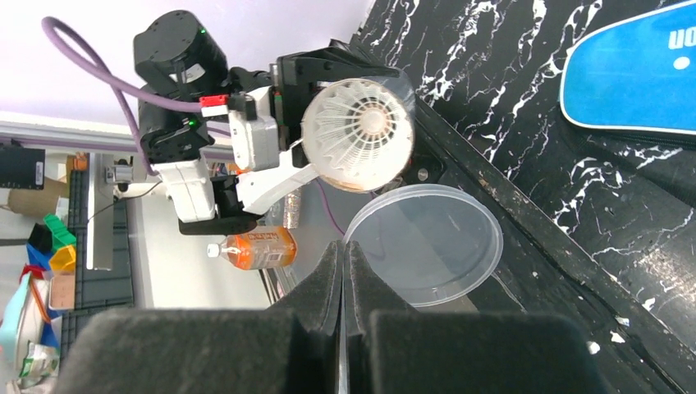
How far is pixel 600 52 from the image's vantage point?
35.3 cm

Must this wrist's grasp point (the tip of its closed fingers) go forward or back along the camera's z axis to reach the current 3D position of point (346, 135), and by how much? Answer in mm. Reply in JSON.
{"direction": "forward", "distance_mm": 56}

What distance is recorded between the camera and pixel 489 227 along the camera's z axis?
0.148m

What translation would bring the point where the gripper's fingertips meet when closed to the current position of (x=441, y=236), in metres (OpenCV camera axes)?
(0.042, -0.004, 0.005)

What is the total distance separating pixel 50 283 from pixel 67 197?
0.733m

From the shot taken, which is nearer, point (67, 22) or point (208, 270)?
point (67, 22)

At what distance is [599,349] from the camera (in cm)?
36.7

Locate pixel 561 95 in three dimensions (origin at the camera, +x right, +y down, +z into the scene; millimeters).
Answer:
(230, -113, 378)

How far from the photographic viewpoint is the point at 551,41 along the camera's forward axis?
0.409 metres

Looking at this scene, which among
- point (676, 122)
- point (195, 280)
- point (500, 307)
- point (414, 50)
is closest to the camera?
point (676, 122)

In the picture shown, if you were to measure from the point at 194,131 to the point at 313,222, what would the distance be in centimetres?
47.3

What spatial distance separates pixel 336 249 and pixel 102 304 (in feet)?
8.036

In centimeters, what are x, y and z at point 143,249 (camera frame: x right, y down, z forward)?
(-144.3, 34.0, 247.6)

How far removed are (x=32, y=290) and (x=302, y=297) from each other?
2.656 m

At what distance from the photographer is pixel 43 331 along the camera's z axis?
1867 mm

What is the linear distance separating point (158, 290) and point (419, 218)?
2566mm

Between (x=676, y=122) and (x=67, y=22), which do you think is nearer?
(x=676, y=122)

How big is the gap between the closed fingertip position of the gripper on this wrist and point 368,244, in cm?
1.3

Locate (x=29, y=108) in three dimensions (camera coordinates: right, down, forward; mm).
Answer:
(-537, -155, 590)

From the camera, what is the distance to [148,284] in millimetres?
2301

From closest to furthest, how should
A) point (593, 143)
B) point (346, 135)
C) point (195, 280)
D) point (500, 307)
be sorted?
point (346, 135) → point (593, 143) → point (500, 307) → point (195, 280)

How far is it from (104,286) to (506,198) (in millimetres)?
2413

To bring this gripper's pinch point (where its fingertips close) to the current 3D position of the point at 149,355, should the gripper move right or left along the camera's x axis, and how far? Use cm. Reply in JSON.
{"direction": "left", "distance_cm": 1.6}

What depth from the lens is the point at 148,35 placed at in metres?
0.312

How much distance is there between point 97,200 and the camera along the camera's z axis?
2.582ft

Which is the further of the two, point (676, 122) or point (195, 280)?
point (195, 280)

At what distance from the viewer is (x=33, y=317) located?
6.199 ft
